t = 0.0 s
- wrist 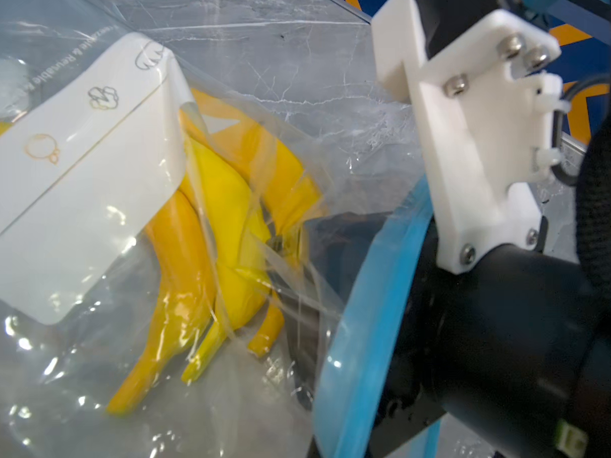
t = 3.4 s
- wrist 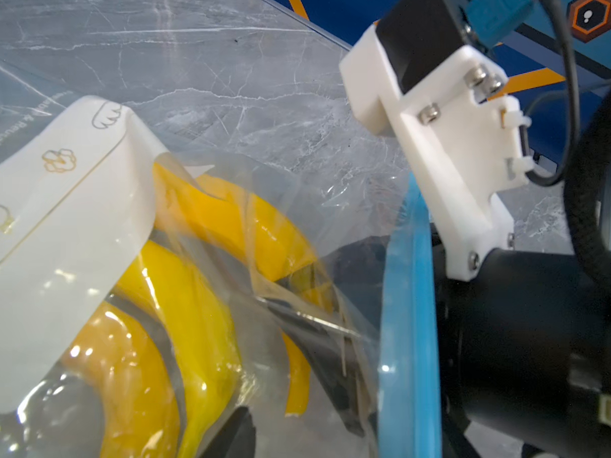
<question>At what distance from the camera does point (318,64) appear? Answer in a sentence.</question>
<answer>Relative to the camera, point (318,64) sits at a depth of 14.8 inches.</answer>
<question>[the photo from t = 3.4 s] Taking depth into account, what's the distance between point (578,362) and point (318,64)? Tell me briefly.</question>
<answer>Point (578,362) and point (318,64) sit about 14.3 inches from each other.</answer>
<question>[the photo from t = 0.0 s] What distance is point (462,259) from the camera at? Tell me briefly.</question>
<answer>The camera's distance to point (462,259) comes out to 3.7 inches.</answer>
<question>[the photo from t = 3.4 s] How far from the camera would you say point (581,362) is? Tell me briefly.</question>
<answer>Along the camera's viewing axis, point (581,362) is 3.2 inches out.</answer>
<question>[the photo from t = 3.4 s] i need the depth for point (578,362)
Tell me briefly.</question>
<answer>The distance between the lens and point (578,362) is 3.3 inches.</answer>
